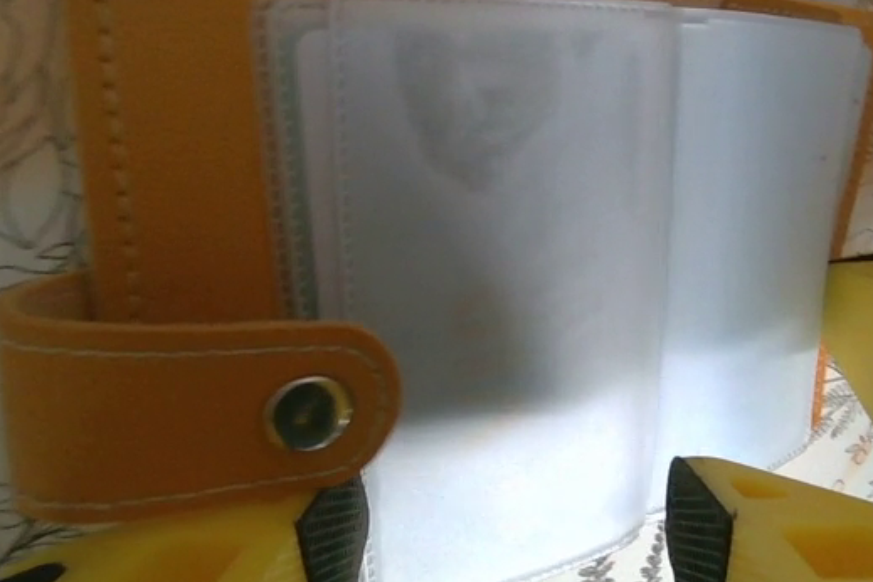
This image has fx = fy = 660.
To grasp the snap strap at <180, 417>, the jaws have to slide left.
Relative to the camera, the snap strap at <180, 417> sits at a depth of 7 centimetres.
